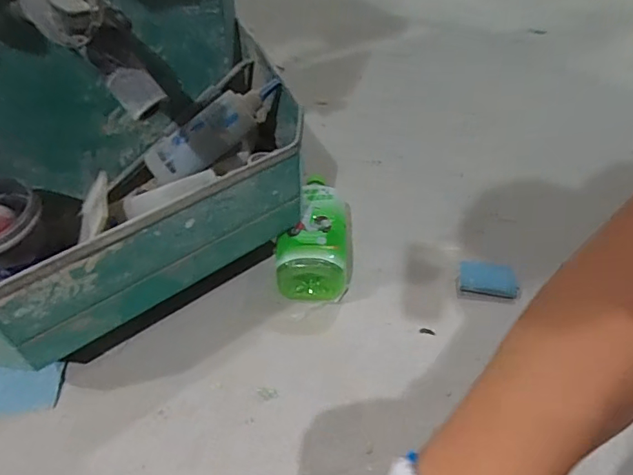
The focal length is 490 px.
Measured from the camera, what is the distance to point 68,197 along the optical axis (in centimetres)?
56.2

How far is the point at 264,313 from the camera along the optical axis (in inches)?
25.00

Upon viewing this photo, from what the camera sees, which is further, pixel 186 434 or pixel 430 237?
pixel 430 237

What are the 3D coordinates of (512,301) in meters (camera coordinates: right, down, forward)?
(0.264, 0.086, 0.658)

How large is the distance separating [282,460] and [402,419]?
0.457ft

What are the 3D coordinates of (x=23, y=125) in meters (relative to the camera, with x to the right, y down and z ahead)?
(-0.290, -0.111, 0.483)

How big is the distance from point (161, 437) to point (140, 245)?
0.205 meters

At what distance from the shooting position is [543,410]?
0.763 feet

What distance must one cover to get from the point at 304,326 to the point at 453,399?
19.6cm

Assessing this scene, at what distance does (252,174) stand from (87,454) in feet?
1.113

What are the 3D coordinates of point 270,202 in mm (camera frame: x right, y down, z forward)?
(-54, -41, 575)

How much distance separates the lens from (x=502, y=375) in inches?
9.94

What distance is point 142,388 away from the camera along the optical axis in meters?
0.558

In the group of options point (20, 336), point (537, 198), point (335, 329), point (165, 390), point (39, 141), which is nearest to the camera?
point (20, 336)

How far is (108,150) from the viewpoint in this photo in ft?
1.832

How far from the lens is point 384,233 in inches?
30.50

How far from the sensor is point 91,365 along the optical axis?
57.9cm

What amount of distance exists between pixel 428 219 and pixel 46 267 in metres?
0.571

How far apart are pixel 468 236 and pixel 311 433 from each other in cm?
38.8

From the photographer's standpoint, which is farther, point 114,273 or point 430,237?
point 430,237

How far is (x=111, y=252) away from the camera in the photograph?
1.535 feet

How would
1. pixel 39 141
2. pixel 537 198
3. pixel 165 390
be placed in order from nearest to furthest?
1. pixel 39 141
2. pixel 165 390
3. pixel 537 198

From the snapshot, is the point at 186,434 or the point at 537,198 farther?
the point at 537,198
